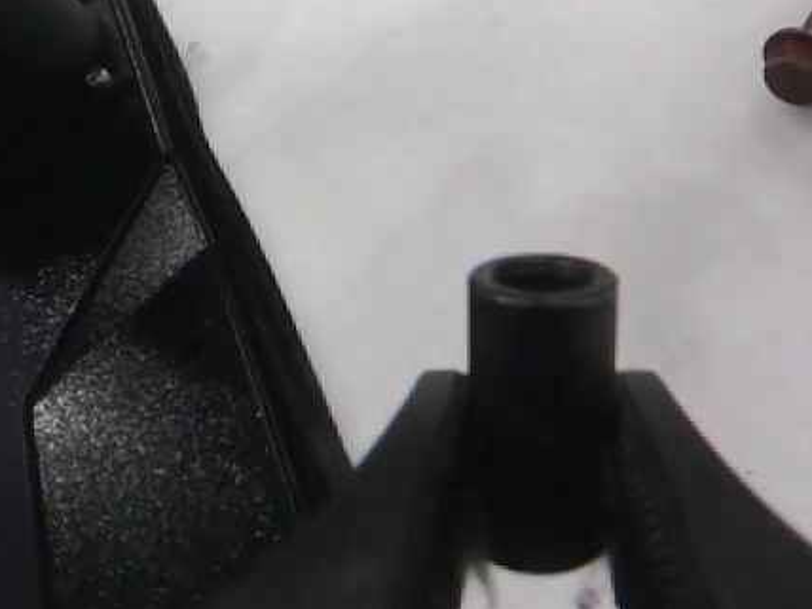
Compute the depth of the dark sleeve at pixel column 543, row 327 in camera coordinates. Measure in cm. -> That's 10.2 cm.
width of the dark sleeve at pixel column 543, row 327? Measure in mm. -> My estimate is 17 mm.
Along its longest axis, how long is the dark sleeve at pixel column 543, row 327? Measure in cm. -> About 3.6 cm.
